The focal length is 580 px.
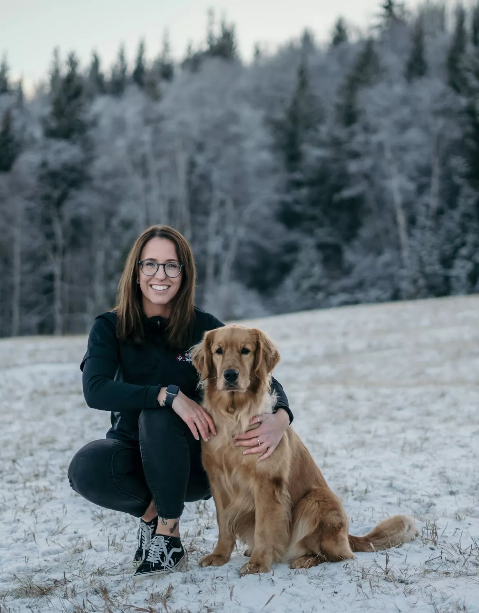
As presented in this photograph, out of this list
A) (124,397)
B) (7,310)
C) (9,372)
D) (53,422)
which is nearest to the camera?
(124,397)

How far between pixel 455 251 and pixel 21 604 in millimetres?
30754

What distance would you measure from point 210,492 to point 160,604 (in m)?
0.80

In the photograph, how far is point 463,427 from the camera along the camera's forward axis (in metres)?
6.61

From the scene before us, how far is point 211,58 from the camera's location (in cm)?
5175

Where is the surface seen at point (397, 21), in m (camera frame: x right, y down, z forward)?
(13.92, -25.18, 50.97)

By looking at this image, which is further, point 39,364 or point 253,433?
point 39,364

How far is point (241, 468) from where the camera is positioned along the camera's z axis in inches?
115

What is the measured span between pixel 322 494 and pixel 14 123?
37278 mm

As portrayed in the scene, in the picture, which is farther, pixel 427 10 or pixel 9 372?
pixel 427 10

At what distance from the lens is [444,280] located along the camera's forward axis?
2997cm

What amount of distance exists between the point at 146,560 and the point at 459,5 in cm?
6561

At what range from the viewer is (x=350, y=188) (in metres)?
34.5

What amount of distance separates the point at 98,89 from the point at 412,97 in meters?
28.3

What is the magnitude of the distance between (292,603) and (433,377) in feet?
29.0

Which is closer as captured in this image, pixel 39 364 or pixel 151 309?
pixel 151 309

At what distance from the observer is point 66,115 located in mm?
33438

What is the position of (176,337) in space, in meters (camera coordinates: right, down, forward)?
(-0.35, 0.17, 3.21)

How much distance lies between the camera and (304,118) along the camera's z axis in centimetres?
3788

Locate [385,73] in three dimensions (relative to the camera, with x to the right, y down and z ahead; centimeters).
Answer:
(971, -1547, 3834)

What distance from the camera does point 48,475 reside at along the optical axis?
16.5ft

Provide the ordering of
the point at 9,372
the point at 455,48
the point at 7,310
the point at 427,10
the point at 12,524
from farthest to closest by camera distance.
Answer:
the point at 427,10
the point at 455,48
the point at 7,310
the point at 9,372
the point at 12,524

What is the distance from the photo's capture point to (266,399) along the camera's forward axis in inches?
126
